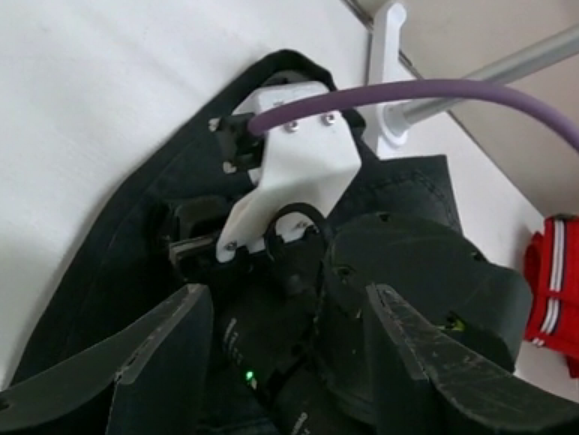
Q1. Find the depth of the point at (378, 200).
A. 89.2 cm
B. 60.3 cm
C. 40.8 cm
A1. C. 40.8 cm

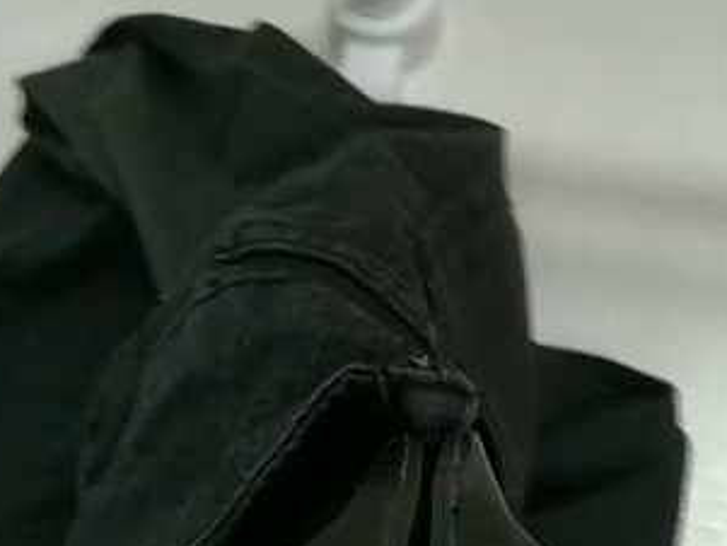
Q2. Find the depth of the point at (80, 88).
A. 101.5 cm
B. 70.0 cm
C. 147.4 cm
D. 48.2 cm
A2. D. 48.2 cm

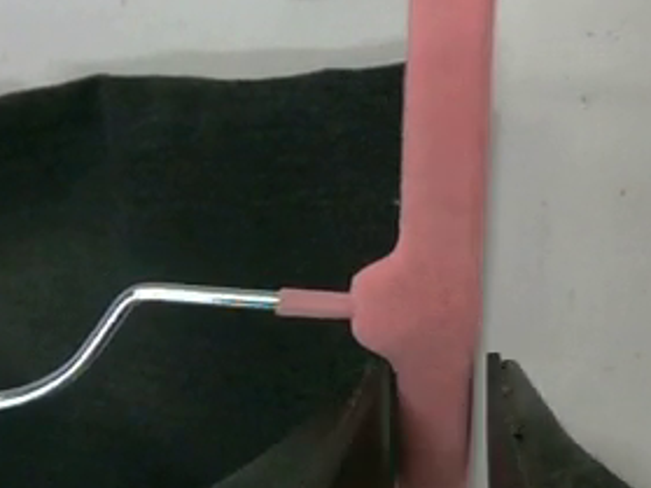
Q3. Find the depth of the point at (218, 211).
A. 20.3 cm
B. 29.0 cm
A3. B. 29.0 cm

